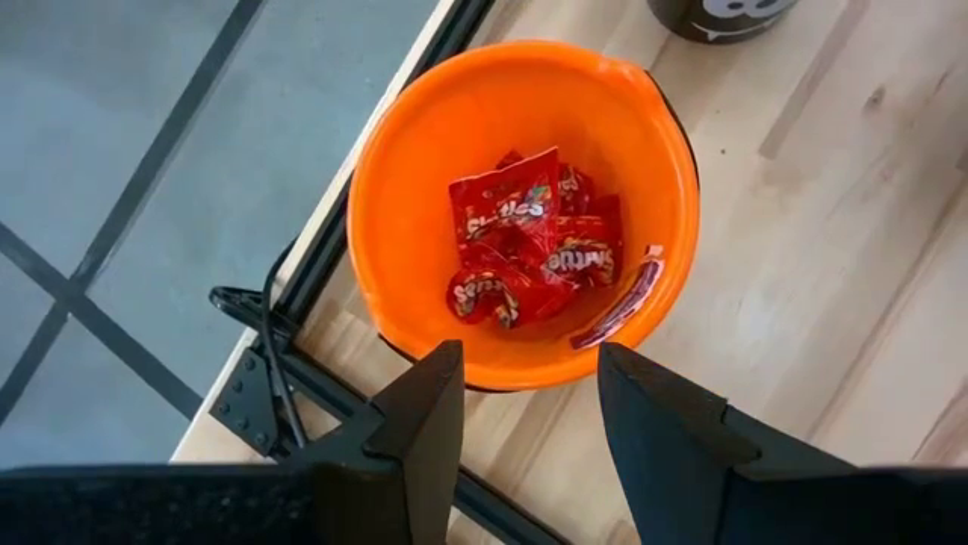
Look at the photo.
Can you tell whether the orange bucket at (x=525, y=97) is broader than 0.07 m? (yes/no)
Yes.

